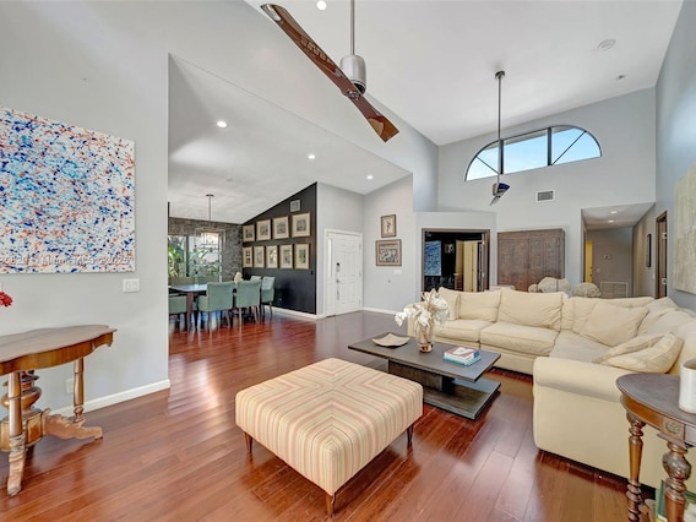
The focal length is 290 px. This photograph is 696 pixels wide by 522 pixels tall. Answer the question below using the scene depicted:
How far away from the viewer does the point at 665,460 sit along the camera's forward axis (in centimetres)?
113

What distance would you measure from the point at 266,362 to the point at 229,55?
12.8 ft

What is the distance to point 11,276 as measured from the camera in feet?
7.57

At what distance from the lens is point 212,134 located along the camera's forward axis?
15.2 ft

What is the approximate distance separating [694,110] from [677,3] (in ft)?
5.59

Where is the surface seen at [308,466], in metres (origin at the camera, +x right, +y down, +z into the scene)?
(-0.20, 1.08, 1.53)

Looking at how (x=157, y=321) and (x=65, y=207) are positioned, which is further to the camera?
(x=157, y=321)

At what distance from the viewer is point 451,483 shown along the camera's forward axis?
1.70 m

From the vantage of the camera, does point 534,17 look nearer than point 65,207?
No

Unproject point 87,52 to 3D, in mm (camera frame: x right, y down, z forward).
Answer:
(-2222, -1799, 2612)

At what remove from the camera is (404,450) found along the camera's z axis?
203cm

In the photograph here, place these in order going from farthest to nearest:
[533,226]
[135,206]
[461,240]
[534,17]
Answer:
[461,240] → [533,226] → [534,17] → [135,206]

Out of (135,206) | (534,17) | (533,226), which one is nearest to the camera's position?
(135,206)

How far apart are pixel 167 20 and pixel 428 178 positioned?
230 inches

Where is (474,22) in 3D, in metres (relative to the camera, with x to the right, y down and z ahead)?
(1.64, -3.04, 3.57)

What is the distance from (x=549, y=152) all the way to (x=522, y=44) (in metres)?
3.01

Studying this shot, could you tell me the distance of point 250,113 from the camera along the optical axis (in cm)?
421

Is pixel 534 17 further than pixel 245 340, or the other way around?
pixel 245 340

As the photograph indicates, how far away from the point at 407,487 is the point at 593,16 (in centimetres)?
544

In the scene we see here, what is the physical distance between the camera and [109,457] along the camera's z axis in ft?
6.77

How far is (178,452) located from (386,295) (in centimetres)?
583

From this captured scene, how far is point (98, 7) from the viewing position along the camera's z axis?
2.65m

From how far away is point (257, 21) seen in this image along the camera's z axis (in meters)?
3.88
